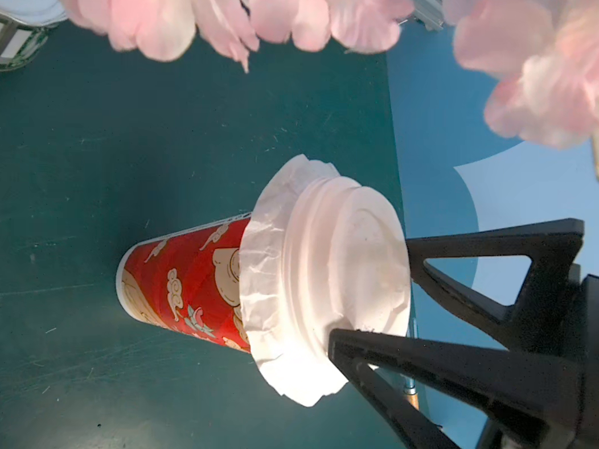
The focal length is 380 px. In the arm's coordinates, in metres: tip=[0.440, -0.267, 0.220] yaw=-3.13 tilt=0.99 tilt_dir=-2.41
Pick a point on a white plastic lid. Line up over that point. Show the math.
White plastic lid: pixel (324, 262)
Spot straight below the gripper: (22, 350)
Gap right in the image ~ 0.055 m
Gap up in the image ~ 0.044 m
Image right, in the arm's axes = (cos(yaw), sin(yaw)) = (cos(-3.13), sin(-3.13)) = (-1.000, -0.012)
Image up, in the arm's axes = (-sin(yaw), cos(yaw)) = (0.012, -1.000)
Move = gap right * image right + gap up * image up = 0.055 * (-1.000, -0.012) + 0.044 * (0.012, -1.000) = (-0.054, -0.045) m
Target = tip + move = (0.440, -0.267) + (-0.054, -0.045) = (0.386, -0.312) m
Distance to move = sqrt((-0.054)**2 + (-0.045)**2) = 0.070 m
Already lined up (within 0.02 m)? 0.070 >= 0.02, so no
